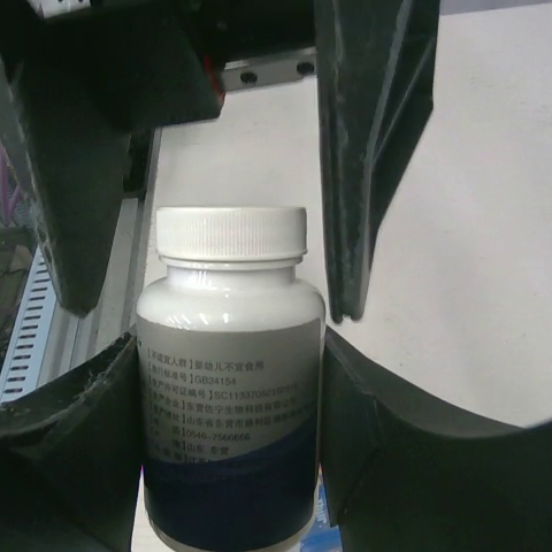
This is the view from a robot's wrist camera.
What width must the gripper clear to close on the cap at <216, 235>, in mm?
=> about 12 millimeters
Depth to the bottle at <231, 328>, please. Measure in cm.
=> about 9.6 centimeters
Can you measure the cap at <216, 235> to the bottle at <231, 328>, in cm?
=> about 2.1 centimeters
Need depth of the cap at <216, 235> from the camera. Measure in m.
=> about 0.100 meters
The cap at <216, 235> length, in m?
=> about 0.036 meters
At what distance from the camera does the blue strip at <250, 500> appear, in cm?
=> about 10.1 centimeters
